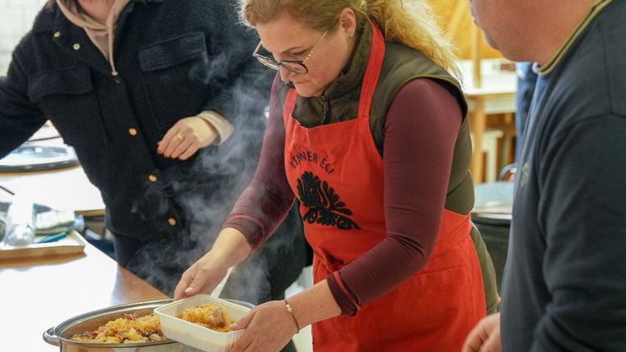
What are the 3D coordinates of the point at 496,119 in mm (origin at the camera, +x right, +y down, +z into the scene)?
(1210, -369, 6331)

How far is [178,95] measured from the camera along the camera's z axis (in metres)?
2.44

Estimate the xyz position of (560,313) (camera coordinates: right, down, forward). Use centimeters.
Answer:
(28, 16, 110)

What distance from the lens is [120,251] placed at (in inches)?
103

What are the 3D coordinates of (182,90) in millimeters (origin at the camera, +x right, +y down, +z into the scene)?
(-327, -213, 2442)

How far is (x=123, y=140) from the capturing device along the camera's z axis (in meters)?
2.46

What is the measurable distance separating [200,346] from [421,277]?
474 millimetres

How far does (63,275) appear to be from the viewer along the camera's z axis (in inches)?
94.7

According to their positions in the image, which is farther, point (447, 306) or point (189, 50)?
point (189, 50)

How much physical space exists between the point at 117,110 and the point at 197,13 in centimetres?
32

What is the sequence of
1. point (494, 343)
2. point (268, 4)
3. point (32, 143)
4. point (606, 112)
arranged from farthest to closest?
point (32, 143)
point (268, 4)
point (494, 343)
point (606, 112)

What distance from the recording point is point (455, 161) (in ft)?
6.03

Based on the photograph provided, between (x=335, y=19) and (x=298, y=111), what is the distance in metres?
0.23

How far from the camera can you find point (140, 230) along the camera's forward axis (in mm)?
2513

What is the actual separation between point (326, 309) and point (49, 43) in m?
1.21

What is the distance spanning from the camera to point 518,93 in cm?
414

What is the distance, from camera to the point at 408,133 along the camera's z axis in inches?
67.0

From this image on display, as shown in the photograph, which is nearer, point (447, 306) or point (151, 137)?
point (447, 306)

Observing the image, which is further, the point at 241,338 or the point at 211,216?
the point at 211,216

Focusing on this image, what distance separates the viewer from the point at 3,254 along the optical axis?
2.53m

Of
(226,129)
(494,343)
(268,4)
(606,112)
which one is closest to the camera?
(606,112)

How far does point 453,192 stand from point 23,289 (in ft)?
3.48

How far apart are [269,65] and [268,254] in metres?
0.76
